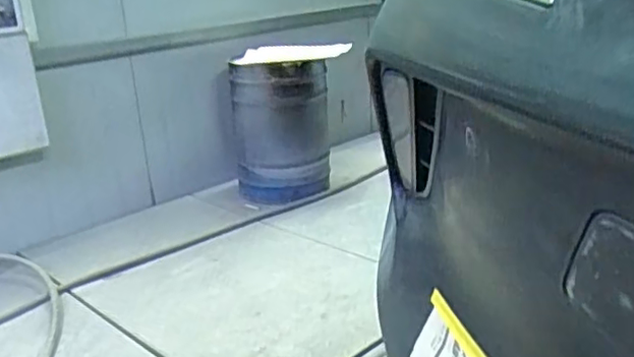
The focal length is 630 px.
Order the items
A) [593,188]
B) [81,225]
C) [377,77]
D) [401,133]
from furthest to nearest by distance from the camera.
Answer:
[81,225] → [401,133] → [377,77] → [593,188]

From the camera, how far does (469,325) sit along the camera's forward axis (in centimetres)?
37.9

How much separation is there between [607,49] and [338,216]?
1.365 meters

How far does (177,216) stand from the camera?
160.3cm

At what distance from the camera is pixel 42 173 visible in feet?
4.964

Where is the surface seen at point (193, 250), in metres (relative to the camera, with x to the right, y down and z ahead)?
(-0.281, 0.165, 1.422)

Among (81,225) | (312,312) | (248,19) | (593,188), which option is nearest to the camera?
(593,188)

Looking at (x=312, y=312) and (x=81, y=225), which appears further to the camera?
(x=81, y=225)

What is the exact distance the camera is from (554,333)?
0.265 meters

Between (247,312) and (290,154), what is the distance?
54.6 cm

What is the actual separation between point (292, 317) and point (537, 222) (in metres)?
0.909

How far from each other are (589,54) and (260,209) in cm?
144.8

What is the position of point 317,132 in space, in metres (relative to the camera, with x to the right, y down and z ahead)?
(-0.001, -0.115, 1.604)

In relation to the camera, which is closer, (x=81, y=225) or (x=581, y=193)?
(x=581, y=193)

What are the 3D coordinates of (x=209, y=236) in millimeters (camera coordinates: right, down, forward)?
(-259, 139, 1501)

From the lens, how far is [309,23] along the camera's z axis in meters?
1.798

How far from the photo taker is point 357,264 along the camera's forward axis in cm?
128.5

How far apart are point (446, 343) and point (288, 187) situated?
1.209 m

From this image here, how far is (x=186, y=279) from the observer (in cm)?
130.2

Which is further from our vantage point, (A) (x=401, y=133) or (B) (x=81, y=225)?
(B) (x=81, y=225)

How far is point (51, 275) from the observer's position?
1294 millimetres

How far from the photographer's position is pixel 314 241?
55.23 inches

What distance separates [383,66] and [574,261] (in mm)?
218
